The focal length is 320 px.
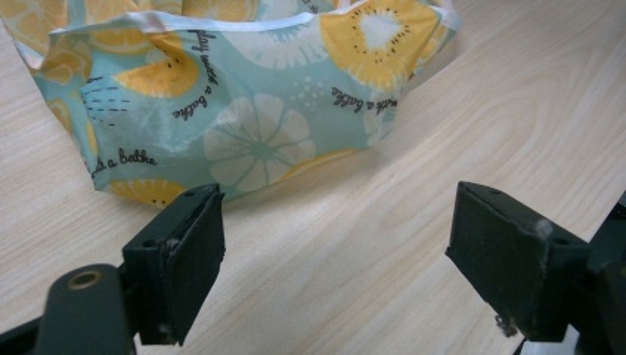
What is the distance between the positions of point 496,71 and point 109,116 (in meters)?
0.20

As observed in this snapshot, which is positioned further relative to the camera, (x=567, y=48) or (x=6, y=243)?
(x=567, y=48)

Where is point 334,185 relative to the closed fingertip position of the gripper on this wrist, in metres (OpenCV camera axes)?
(0.000, -0.004, 0.031)

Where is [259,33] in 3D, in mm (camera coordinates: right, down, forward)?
(-20, -53, 117)

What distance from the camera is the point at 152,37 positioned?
111mm

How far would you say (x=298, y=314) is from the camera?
0.12 m

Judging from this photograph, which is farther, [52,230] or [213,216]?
[52,230]

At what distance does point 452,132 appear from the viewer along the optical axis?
0.540 ft

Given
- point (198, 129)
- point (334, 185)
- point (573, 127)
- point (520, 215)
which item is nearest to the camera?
point (520, 215)

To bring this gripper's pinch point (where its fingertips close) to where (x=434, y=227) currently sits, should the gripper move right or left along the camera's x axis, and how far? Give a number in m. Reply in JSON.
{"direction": "right", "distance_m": 0.043}

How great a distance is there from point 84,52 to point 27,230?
7.4cm

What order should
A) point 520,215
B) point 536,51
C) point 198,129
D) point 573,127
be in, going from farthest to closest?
point 536,51 > point 573,127 > point 198,129 > point 520,215

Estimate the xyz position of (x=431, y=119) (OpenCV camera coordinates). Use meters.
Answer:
(0.062, -0.031, 0.168)

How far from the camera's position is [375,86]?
122 millimetres

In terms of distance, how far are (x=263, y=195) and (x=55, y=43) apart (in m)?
0.10

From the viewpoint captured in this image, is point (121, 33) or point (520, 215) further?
point (121, 33)

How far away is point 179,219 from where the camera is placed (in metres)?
0.07

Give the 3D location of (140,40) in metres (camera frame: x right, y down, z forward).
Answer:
(-0.063, -0.050, 0.117)

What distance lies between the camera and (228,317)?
0.377ft

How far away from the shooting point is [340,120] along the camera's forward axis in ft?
0.41

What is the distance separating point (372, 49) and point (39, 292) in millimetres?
152

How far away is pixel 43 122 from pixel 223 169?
0.10 meters

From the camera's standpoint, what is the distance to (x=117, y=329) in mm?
48

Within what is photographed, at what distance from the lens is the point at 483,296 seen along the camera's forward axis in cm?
8.1

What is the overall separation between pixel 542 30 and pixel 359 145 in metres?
0.18

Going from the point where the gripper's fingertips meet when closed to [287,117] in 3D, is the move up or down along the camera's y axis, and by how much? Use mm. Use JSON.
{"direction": "up", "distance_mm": 30}

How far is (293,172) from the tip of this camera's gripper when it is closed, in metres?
0.03
